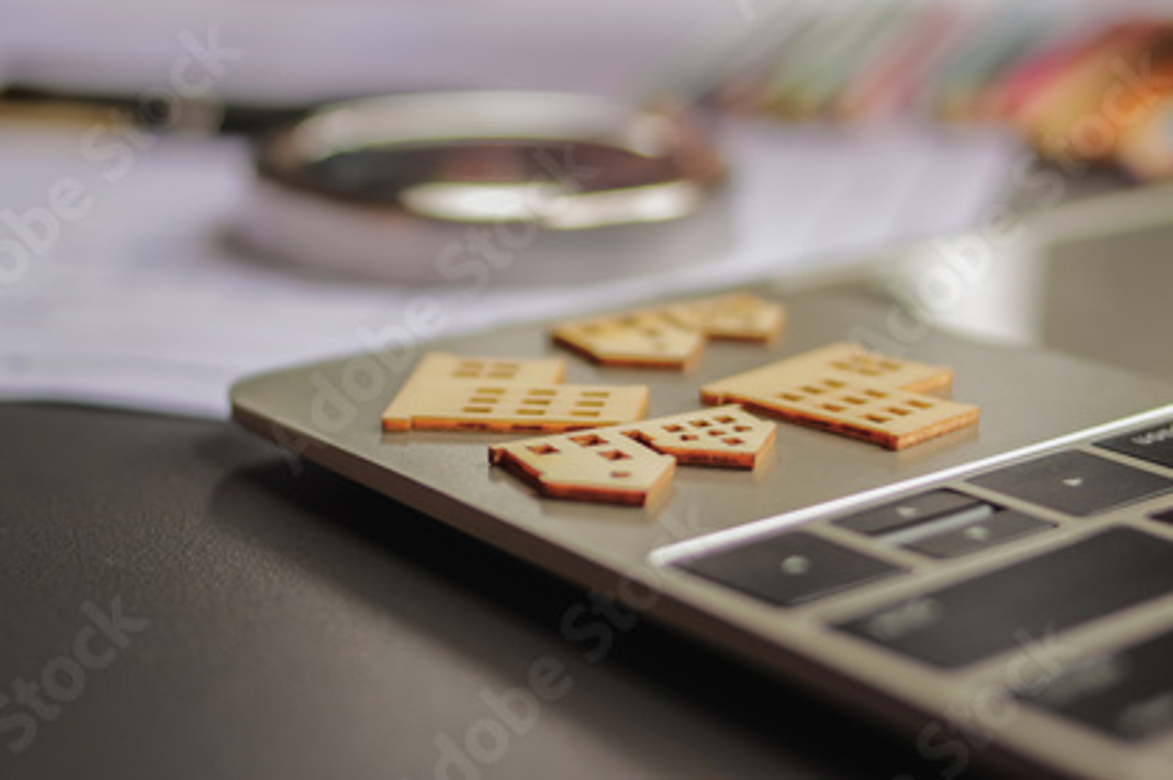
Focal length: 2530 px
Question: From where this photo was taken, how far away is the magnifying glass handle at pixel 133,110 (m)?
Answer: 0.472 m

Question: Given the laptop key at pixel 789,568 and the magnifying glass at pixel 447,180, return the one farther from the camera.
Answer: the magnifying glass

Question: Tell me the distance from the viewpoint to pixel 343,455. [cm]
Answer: 29.2 cm

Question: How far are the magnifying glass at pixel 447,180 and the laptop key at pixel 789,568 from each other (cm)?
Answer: 14.2 cm

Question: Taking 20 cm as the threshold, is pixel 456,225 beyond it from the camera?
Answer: yes

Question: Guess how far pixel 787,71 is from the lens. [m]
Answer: 0.503 m

